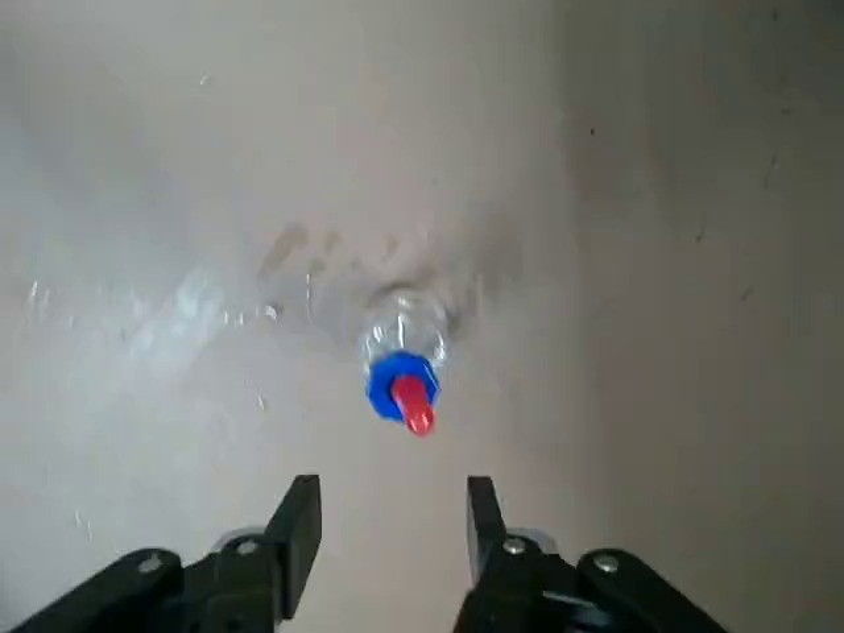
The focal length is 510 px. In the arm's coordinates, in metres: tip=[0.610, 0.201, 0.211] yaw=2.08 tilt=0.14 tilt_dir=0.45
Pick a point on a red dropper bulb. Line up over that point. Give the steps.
Red dropper bulb: at (409, 392)
Spot straight below the gripper: (407, 386)
Error right in the image: about 0.001 m
Error up in the image: about -0.003 m
Image right, in the arm's axes = (cos(yaw), sin(yaw)) = (cos(2.08), sin(2.08)) = (-0.487, 0.873)
Image up, in the arm's axes = (-sin(yaw), cos(yaw)) = (-0.873, -0.487)
Move = error right * image right + error up * image up = 0.001 * (-0.487, 0.873) + (-0.003) * (-0.873, -0.487) = (0.002, 0.002) m
Goal = tip + move = (0.610, 0.201) + (0.002, 0.002) = (0.612, 0.203) m
Distance to move = sqrt(0.002^2 + 0.002^2) = 0.003 m
Lined up before the move (within 0.02 m)? 0.003 < 0.02, so yes
